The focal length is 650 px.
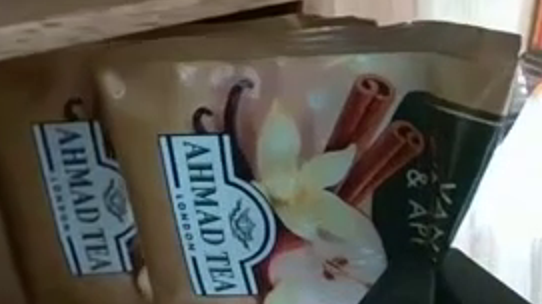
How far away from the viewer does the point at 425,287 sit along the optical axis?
8.6 centimetres

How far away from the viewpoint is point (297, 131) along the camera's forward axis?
4.08 inches

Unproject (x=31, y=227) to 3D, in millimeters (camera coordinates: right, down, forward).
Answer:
(-44, 14, 129)

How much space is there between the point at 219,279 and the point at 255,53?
4.1 cm

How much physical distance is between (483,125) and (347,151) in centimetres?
2.2

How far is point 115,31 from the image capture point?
0.320 feet

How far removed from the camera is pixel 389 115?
98 mm

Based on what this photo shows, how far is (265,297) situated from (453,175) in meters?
0.041

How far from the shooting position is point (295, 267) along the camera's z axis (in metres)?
0.112

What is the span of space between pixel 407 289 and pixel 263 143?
34 millimetres

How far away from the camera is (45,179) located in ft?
0.409

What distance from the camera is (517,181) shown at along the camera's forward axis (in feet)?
0.924

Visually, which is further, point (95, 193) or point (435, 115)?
point (95, 193)

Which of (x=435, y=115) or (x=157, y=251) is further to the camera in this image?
(x=157, y=251)

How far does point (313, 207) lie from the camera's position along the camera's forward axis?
0.350 feet

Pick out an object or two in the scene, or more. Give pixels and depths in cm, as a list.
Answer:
- pale brown tea sachet [269, 185]: 10.8 cm

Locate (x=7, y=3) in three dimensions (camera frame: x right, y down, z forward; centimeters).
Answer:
(-4.1, -2.4, 11.1)
